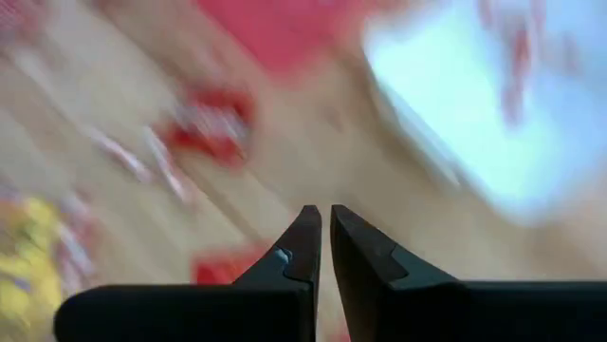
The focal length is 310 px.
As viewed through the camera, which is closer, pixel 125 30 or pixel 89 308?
pixel 89 308

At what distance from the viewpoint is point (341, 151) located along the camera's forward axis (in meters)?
0.26

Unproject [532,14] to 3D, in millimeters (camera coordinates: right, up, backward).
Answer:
(180, 120, -238)

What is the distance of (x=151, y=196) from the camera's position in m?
0.28

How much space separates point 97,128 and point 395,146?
0.909 feet

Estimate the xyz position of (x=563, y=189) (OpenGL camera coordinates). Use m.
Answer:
(0.200, -0.016, -0.233)

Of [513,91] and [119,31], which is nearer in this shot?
[513,91]

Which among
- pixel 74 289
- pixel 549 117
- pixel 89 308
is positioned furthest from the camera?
pixel 74 289

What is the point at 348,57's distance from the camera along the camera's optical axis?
0.882 ft

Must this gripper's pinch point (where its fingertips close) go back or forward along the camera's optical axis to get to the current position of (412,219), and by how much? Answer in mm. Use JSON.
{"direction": "forward", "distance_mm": 141}

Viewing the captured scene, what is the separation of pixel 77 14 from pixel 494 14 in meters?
0.39

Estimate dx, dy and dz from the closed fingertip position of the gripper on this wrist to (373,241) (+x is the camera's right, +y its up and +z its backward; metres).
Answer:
(0.008, 0.000, 0.031)

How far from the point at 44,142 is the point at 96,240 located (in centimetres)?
11.4

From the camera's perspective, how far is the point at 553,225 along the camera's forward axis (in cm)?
23.6

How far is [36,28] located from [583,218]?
0.53 meters

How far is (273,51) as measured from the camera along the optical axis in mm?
278

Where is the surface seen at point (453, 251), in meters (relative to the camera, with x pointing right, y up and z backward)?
(0.120, -0.065, -0.244)

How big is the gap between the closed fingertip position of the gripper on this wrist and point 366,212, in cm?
15.3

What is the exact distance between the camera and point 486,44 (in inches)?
9.71

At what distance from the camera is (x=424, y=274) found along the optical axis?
0.206ft

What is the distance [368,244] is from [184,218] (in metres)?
0.23

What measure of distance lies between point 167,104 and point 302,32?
5.54 inches

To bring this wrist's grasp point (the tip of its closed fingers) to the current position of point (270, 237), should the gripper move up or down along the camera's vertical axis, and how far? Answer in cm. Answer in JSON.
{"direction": "down", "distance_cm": 3.9}

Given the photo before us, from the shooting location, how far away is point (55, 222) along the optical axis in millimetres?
277

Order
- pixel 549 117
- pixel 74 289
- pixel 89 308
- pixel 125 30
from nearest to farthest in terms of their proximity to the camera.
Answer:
1. pixel 89 308
2. pixel 549 117
3. pixel 74 289
4. pixel 125 30

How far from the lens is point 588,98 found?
0.23m

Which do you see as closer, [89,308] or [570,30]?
[89,308]
